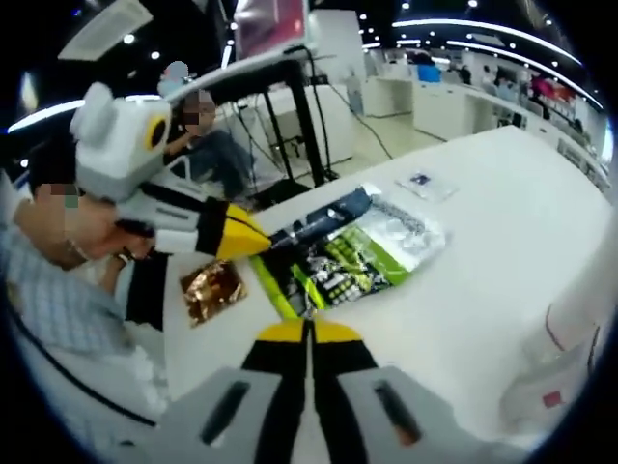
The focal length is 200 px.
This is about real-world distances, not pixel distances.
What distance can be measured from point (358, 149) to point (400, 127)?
1.031m

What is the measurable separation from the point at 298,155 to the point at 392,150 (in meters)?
0.978

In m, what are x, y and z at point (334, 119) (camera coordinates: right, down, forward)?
(0.218, -1.003, 1.619)

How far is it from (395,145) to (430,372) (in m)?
2.312

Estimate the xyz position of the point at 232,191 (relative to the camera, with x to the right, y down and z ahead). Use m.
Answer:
(-0.573, -0.285, 1.388)

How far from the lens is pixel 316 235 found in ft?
0.615

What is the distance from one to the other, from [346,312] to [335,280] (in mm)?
27

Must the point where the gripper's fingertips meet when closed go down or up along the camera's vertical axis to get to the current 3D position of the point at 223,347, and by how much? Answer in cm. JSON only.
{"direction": "down", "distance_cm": 3.3}

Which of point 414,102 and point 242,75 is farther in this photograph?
point 414,102

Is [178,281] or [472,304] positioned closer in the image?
[472,304]

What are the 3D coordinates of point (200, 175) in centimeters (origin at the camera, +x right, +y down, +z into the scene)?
(-68.9, -34.6, 110.1)

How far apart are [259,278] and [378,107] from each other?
10.957ft

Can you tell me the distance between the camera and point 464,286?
0.119 m

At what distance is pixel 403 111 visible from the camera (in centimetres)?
274.9

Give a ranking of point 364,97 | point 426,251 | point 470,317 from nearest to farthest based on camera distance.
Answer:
point 470,317, point 426,251, point 364,97

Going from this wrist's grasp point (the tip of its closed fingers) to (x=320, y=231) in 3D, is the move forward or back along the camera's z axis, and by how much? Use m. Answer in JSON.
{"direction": "forward", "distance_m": 0.063}

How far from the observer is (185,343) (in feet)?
0.419

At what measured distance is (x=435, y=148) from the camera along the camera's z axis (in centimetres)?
28.9

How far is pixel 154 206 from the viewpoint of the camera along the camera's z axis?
114 mm

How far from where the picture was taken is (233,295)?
0.158 metres

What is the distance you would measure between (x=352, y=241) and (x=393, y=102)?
3.460m

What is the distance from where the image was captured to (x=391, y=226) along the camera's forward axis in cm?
17.8

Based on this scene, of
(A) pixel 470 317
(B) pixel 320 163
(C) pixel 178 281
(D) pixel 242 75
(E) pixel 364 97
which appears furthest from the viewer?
(E) pixel 364 97

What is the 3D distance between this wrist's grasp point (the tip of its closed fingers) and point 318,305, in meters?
0.013

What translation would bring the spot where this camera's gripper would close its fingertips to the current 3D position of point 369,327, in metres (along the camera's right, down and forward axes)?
(0.028, 0.009, -0.007)

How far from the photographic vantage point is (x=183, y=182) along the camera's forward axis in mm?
159
